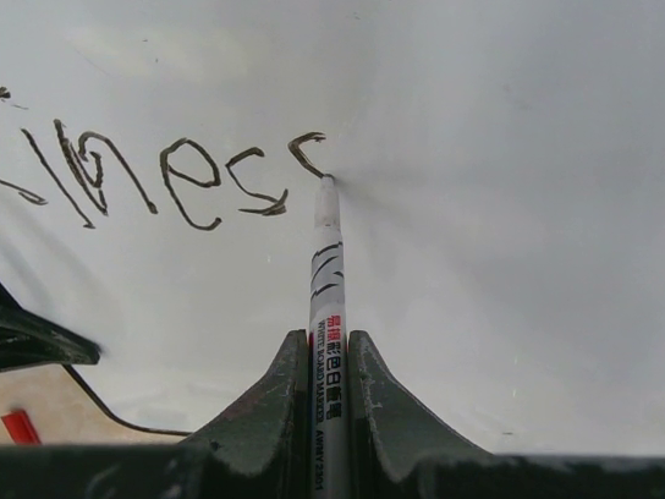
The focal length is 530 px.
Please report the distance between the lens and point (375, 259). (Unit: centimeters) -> Point (375, 259) sits about 21.5 centimeters away.
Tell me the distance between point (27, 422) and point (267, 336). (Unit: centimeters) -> I get 26.4 centimeters.
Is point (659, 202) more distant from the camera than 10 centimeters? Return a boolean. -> True
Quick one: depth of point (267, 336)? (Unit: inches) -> I'd say 10.5 inches.
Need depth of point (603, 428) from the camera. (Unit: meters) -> The depth is 0.287 meters.
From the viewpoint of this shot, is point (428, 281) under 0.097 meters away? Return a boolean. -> False
